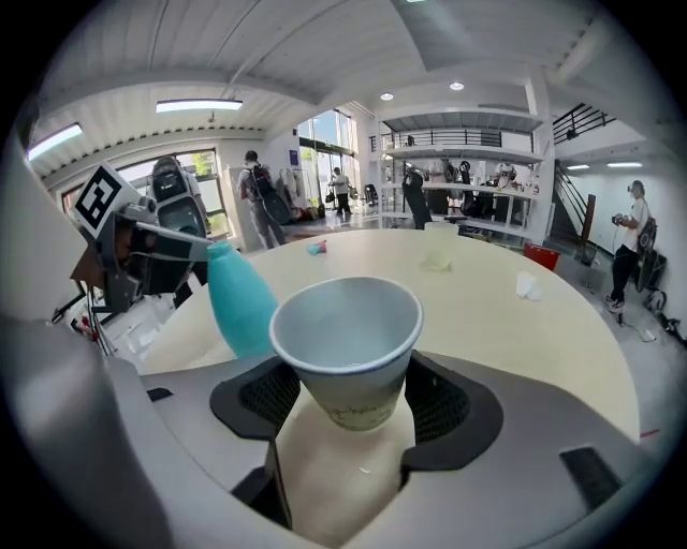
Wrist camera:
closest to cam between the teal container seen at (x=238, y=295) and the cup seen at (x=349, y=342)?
The cup.
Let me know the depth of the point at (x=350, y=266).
40.8 cm.
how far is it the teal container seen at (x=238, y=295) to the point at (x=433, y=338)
23.1 cm.
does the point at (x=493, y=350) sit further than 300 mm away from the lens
Nope.
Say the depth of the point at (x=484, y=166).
443.9 cm.
